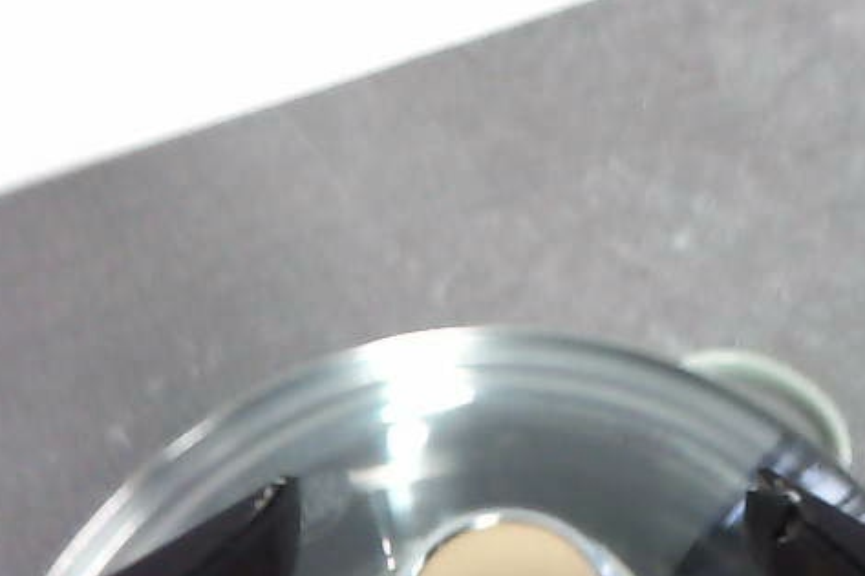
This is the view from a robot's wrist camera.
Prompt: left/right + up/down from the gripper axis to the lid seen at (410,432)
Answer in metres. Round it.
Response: 0.04 to the left and 0.06 down

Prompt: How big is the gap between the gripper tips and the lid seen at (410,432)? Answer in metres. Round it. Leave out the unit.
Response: 0.15

